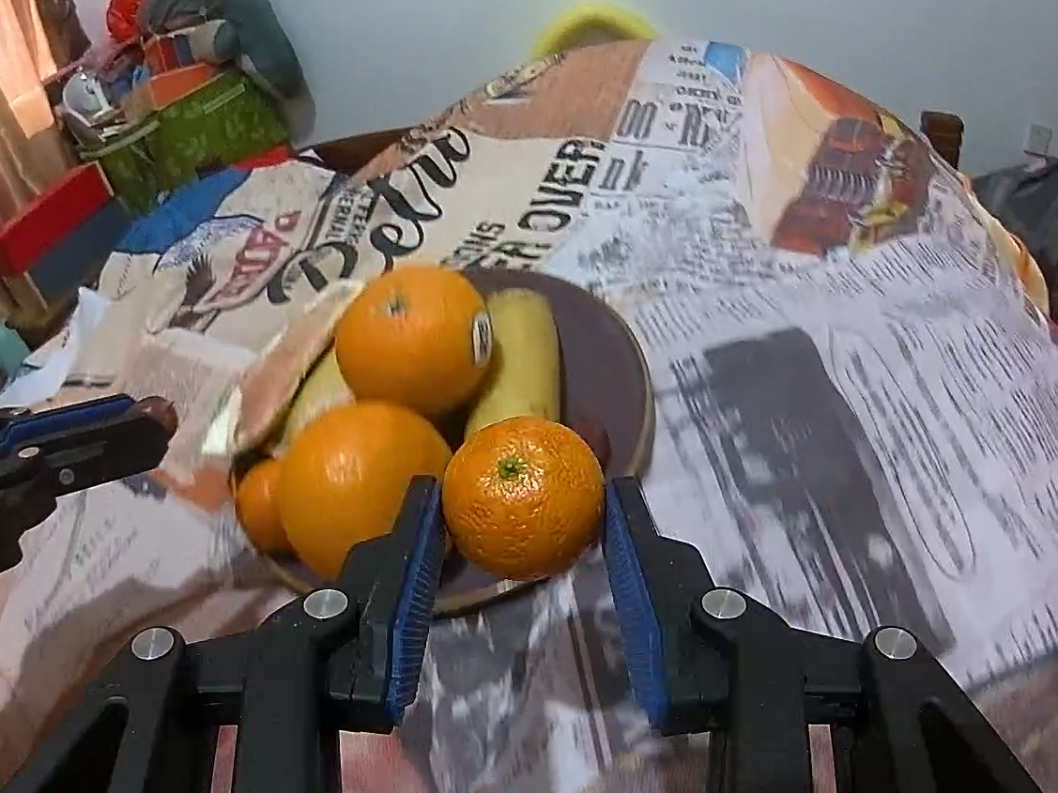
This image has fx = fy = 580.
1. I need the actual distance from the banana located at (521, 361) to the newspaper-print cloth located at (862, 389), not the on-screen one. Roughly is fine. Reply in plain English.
About 155 mm apart.
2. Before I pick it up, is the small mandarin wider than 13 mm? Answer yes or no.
yes
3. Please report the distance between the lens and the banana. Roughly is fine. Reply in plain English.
Somewhere near 237 mm.
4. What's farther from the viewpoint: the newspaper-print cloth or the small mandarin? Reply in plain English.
It's the newspaper-print cloth.
